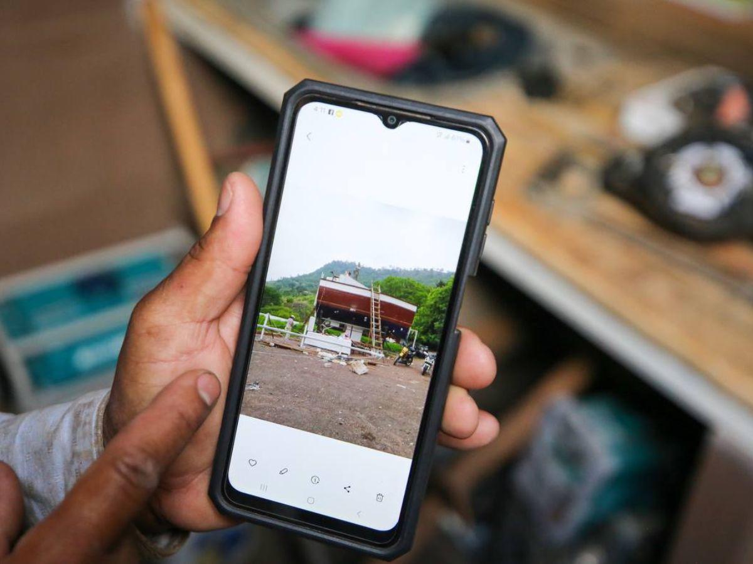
Q: need width of the phone screen
(in cm)
A: 6.6
Q: Give an estimate of the overall length of the phone screen. (in cm)
A: 14.2
Q: I'd like the distance from the camera to the phone screen. (in cm)
A: 37.2
